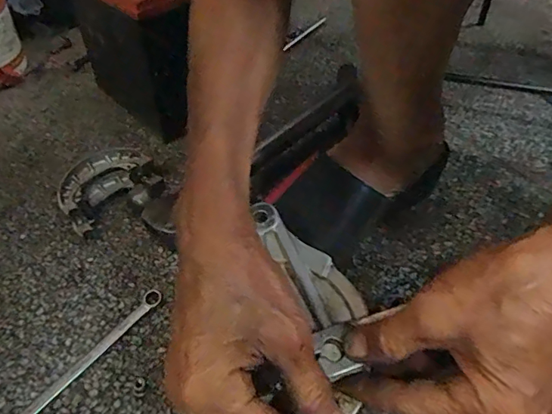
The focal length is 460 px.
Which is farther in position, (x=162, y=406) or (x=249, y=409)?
(x=162, y=406)

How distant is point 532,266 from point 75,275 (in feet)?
1.144

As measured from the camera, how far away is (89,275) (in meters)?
0.402

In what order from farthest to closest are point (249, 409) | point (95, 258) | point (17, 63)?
point (17, 63) > point (95, 258) > point (249, 409)

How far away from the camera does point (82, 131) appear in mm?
557

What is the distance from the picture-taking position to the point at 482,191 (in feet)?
1.539

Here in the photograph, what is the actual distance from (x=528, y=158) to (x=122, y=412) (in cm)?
45.6

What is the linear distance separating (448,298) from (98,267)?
0.304 metres

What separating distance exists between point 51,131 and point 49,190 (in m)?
0.119

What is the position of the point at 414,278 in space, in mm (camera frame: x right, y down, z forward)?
(111, 58, 401)

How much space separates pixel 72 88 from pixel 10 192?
21.3 cm

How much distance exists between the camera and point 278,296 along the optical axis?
0.719 feet

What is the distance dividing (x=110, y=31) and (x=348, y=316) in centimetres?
56.8

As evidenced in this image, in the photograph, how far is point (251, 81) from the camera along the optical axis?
10.68 inches

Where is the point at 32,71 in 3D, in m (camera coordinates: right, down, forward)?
(-0.384, -0.214, 0.668)

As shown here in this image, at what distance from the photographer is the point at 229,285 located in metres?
0.213

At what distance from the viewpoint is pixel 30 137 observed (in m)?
0.552

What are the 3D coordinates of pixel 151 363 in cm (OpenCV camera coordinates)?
(-9.6, 11.9, 34.8)

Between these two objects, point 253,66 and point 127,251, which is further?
point 127,251

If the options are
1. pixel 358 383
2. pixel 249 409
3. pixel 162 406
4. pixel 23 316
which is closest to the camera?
pixel 249 409

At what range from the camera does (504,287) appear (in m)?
0.213

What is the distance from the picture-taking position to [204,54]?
10.64 inches

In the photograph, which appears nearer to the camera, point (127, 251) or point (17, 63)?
point (127, 251)
